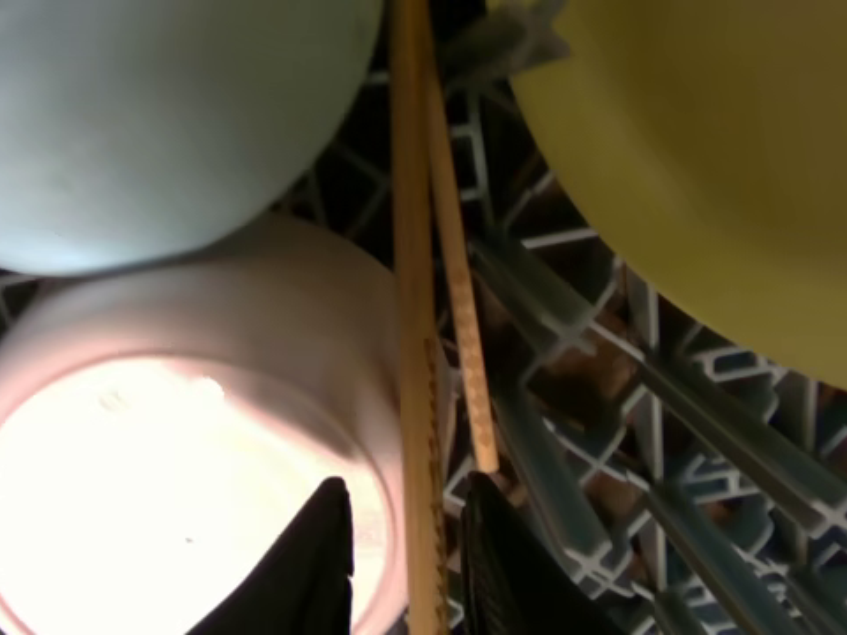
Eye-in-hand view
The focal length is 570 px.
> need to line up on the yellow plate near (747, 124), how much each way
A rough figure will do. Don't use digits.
seven centimetres to the right, six centimetres up
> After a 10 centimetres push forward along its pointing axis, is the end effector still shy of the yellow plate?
no
